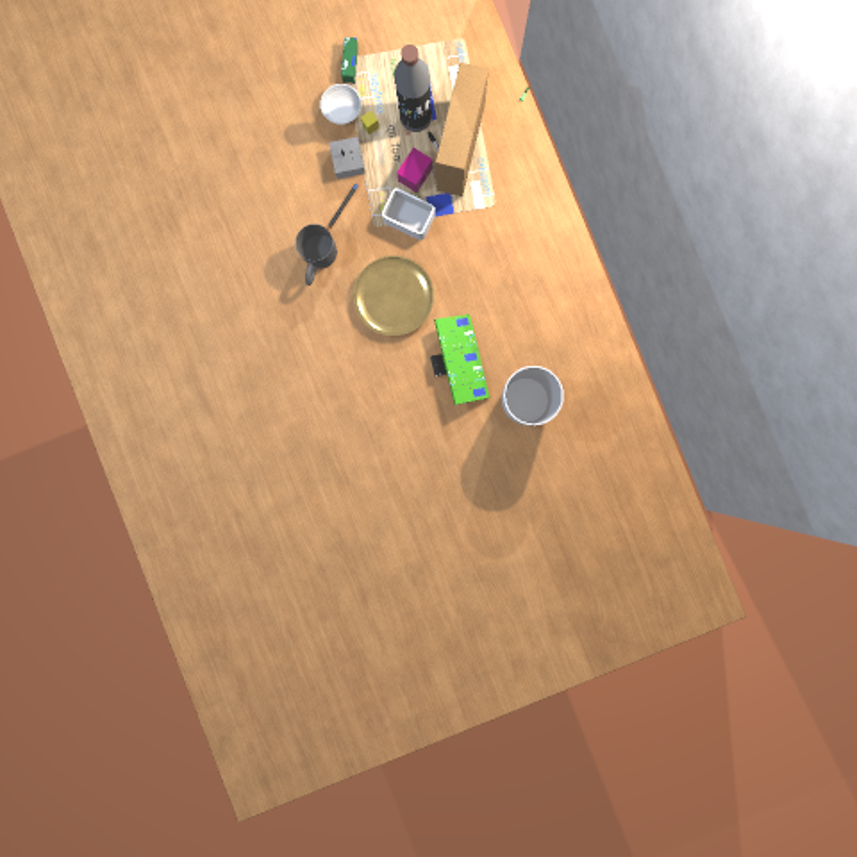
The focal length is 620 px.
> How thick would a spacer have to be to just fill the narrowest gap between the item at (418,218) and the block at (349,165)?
0.076 m
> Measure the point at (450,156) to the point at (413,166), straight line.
0.112 m
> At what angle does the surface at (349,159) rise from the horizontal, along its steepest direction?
3°
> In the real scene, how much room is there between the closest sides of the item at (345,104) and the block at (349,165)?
0.036 m
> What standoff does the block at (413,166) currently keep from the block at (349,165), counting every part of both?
0.068 m
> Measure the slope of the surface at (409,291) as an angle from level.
0°
